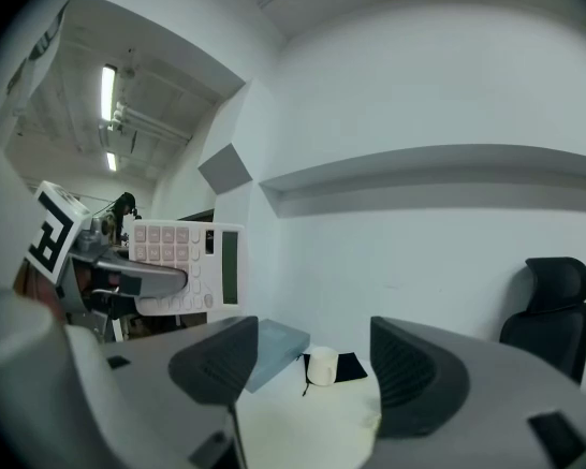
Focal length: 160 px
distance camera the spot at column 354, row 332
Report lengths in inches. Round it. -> Roughly 22 inches from the viewpoint.
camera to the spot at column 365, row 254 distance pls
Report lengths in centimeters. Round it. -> Roughly 58 centimeters from the viewpoint.
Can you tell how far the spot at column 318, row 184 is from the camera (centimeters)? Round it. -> That's 75 centimeters.
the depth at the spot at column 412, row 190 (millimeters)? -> It's 494 millimeters away.
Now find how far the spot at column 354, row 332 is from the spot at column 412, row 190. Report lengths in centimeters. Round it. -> 59 centimeters or so.
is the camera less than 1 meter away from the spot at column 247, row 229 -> Yes
